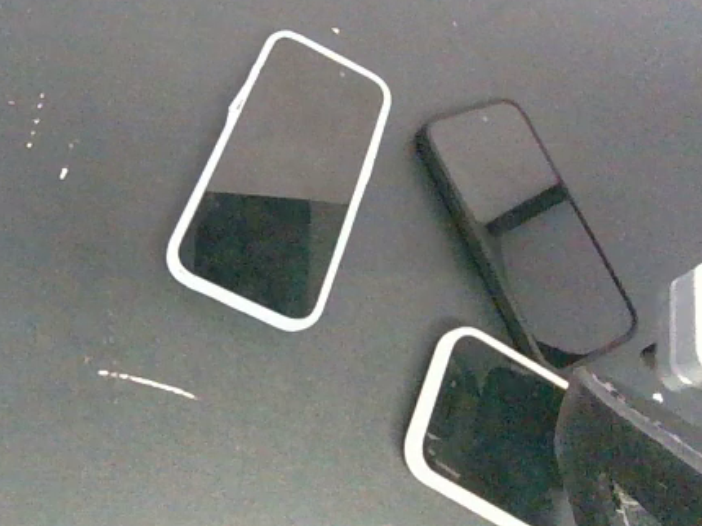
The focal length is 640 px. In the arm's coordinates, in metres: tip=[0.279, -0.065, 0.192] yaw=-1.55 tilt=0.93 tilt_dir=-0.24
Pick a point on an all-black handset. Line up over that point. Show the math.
All-black handset: pixel (526, 231)
Where the gripper would land: (120, 459)
Gap right in the picture: about 0.208 m
Gap up in the picture: about 0.119 m
Picture right, in the arm's axes = (cos(yaw), sin(yaw)) = (cos(-1.55), sin(-1.55)) = (0.021, -1.000)
Picture up, in the arm's axes = (-sin(yaw), cos(yaw)) = (1.000, 0.021)
Move = gap right * picture right + gap up * picture up = 0.208 * (0.021, -1.000) + 0.119 * (1.000, 0.021) = (0.123, -0.206) m
New position = tip + move = (0.279, -0.065) + (0.123, -0.206) = (0.402, -0.271) m
Length of the move = sqrt(0.123^2 + (-0.206)^2) = 0.240 m
Lined up already (within 0.02 m)? 0.240 >= 0.02, so no
